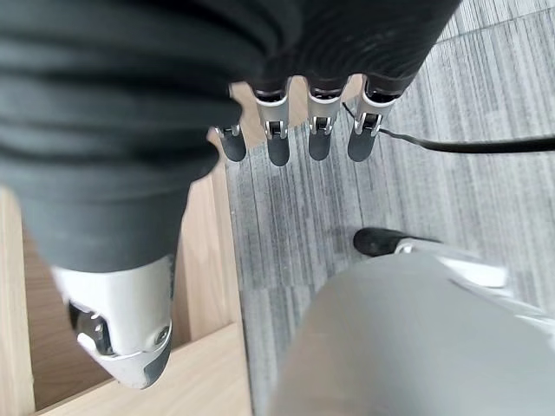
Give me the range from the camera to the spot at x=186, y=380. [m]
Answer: 0.488 meters
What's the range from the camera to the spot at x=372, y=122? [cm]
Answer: 14.6 centimeters
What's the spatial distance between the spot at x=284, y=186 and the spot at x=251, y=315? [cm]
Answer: 34.4 centimeters
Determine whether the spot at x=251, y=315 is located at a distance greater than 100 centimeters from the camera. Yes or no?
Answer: no
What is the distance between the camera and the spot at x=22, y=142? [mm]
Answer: 43 millimeters
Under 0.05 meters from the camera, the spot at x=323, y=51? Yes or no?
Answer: no
